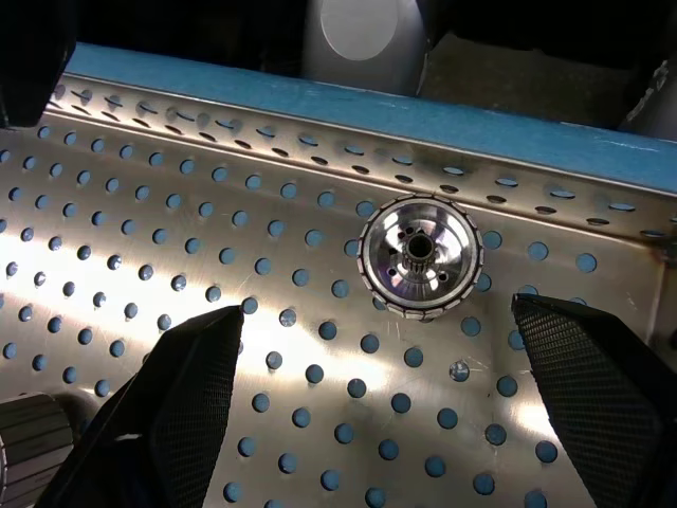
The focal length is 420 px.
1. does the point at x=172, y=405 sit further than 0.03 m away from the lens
Yes
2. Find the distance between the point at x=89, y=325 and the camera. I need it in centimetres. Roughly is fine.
19 cm
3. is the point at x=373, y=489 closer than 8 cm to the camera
No
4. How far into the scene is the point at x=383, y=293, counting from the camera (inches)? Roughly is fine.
6 in
